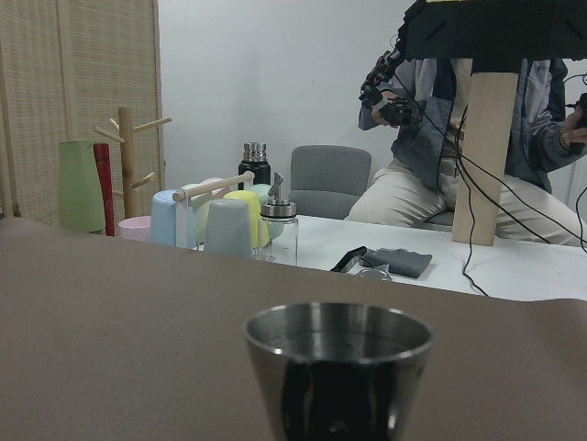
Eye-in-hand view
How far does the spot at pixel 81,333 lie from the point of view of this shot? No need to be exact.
36 centimetres
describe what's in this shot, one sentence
A shiny metal cup is up close in front of a brown surface, with pastel cups on a rack, a glass bottle with a metal spout, a dark cloth and a person in a jacket and light pants behind a white table.
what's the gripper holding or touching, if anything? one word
Unclear
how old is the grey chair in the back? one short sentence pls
Can't tell the chair's age from a photo.
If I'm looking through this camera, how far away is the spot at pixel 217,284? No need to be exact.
47 centimetres
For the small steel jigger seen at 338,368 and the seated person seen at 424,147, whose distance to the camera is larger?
the seated person
